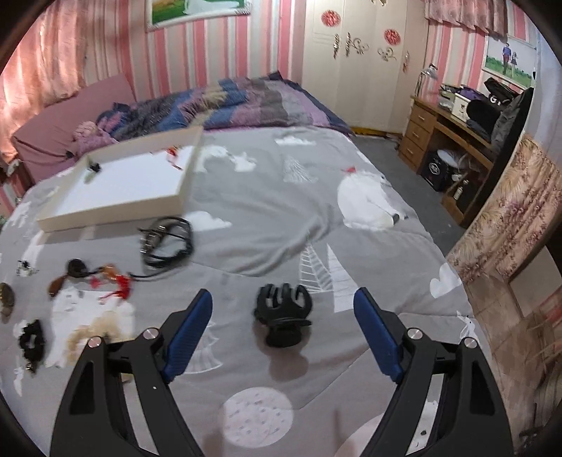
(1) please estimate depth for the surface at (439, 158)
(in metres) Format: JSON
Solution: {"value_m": 1.566}
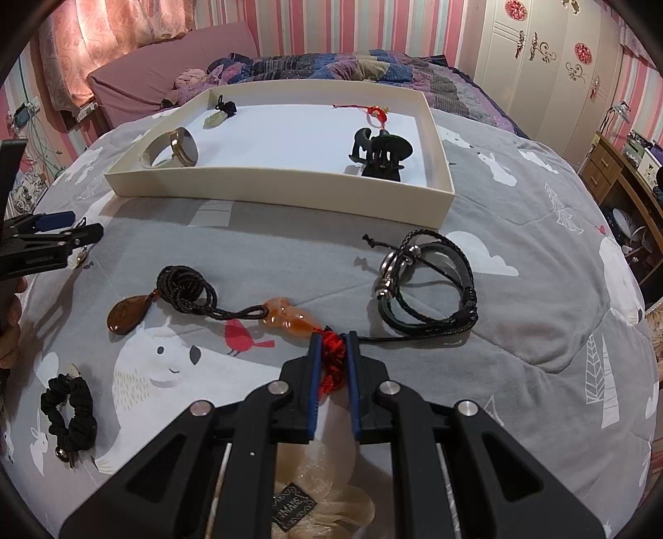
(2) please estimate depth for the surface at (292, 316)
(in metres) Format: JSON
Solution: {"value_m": 0.131}
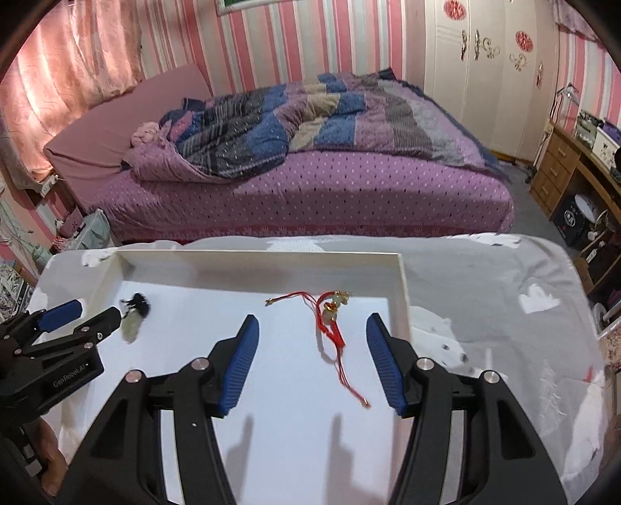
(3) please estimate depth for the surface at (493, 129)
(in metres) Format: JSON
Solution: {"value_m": 1.556}
